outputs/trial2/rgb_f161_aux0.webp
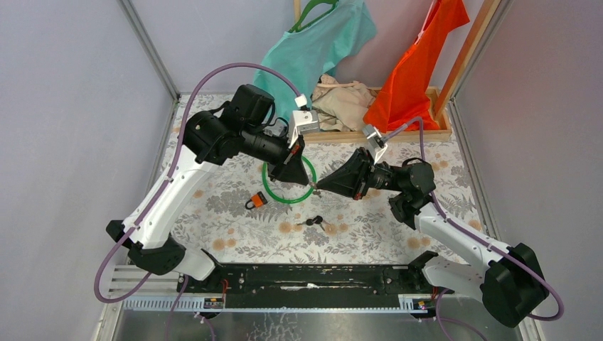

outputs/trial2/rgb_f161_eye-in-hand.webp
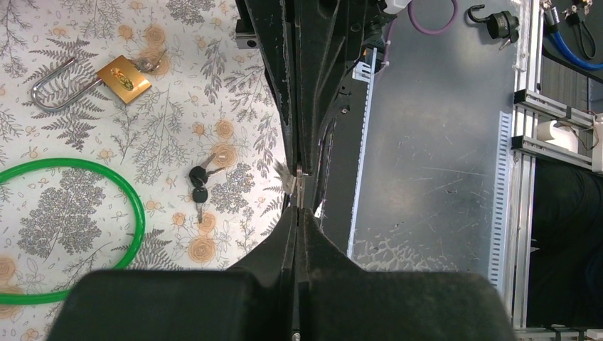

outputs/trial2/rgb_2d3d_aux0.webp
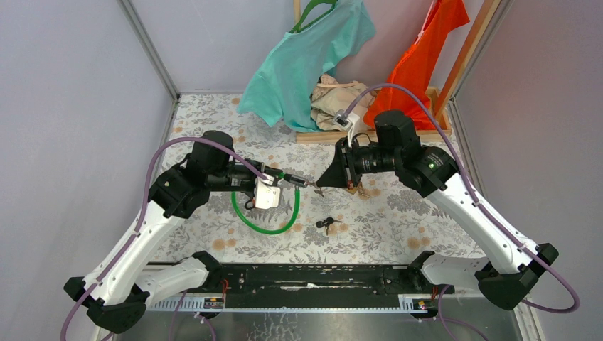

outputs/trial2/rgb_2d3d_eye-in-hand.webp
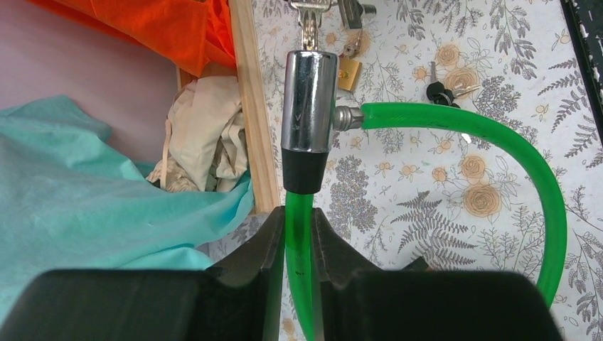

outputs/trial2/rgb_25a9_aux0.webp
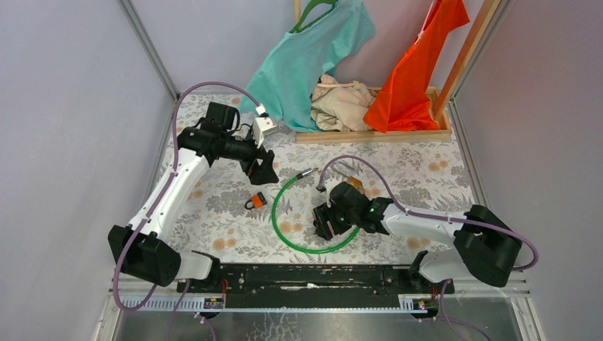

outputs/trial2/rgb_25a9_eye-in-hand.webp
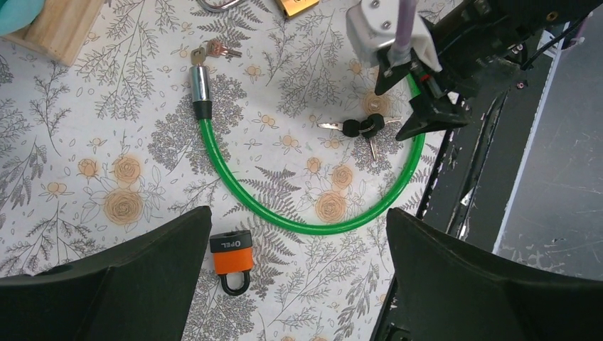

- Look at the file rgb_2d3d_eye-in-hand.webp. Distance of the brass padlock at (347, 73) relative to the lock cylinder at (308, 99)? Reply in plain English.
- The distance separating the lock cylinder at (308, 99) and the brass padlock at (347, 73) is roughly 15.1 inches.
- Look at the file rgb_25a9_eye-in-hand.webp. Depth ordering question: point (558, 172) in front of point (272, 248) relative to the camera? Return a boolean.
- False
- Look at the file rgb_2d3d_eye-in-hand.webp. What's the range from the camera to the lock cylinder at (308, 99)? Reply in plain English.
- The lock cylinder at (308, 99) has a depth from the camera of 4.5 inches.
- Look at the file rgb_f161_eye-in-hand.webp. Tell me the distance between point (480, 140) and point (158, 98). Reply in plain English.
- Point (480, 140) and point (158, 98) are 25.3 inches apart.
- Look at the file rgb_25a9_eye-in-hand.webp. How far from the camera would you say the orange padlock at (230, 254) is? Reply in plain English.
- The z-distance from the camera to the orange padlock at (230, 254) is 13.2 inches.
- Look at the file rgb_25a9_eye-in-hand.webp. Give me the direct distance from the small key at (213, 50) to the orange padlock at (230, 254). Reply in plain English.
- A straight line from the small key at (213, 50) to the orange padlock at (230, 254) would be 9.3 inches long.
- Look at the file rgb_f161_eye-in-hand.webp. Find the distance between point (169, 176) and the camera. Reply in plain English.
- The distance from the camera to point (169, 176) is 17.8 inches.
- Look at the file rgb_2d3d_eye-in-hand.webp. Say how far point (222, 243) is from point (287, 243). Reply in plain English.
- A string stretched from point (222, 243) to point (287, 243) would measure 23.4 inches.
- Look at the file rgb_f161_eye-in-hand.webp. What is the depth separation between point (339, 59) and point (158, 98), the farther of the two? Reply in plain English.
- Depth-wise, point (158, 98) exceeds point (339, 59) by 10.7 inches.
